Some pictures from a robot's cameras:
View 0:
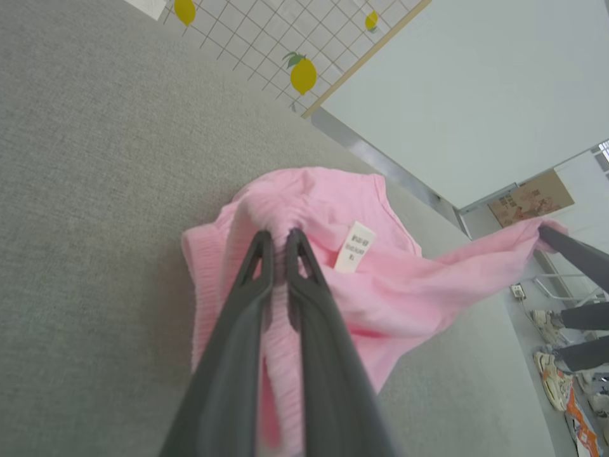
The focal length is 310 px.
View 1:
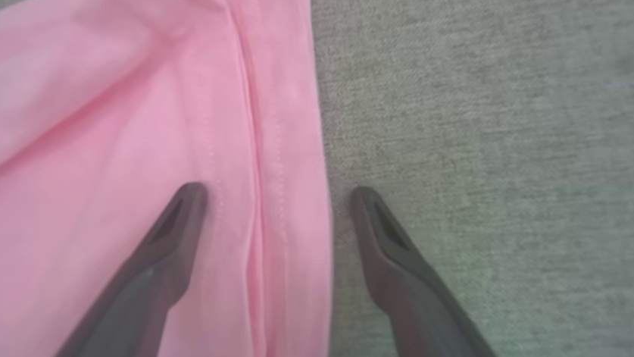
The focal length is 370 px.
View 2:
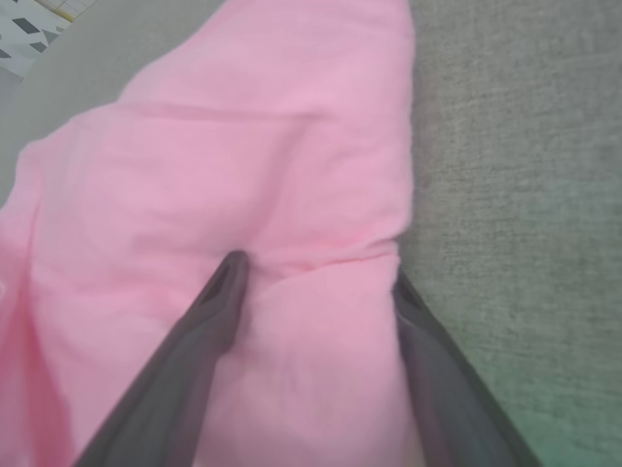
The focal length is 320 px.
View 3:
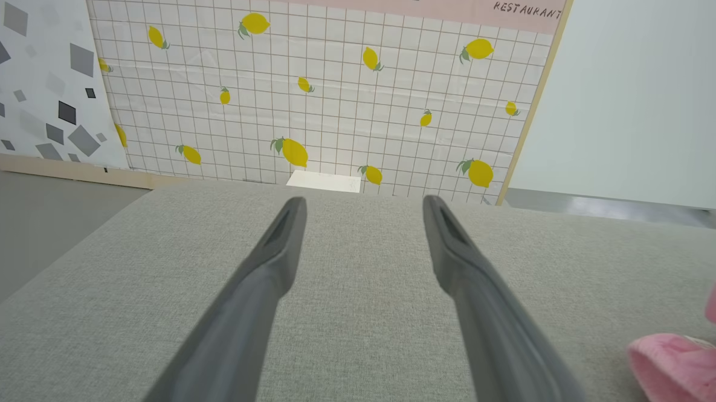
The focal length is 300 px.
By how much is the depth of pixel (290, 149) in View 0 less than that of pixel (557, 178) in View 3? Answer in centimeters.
77.3 cm
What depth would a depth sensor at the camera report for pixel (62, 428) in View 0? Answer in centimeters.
About 11.5 cm
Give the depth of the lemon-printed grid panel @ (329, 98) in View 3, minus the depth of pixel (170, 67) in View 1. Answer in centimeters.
70.6 cm
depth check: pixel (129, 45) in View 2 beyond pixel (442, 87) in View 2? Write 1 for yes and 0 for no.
1
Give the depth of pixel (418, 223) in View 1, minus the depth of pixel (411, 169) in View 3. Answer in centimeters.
-81.6 cm
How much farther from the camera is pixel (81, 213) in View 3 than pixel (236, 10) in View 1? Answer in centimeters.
75.2 cm
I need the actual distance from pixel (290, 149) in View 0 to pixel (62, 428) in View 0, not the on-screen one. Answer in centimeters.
About 27.7 cm
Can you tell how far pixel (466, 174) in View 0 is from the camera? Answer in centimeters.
About 149.1 cm
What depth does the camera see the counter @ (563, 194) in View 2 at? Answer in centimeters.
About 8.3 cm
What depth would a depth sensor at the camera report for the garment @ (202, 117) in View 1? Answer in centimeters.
About 10.2 cm
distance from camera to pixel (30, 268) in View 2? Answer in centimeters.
About 12.1 cm
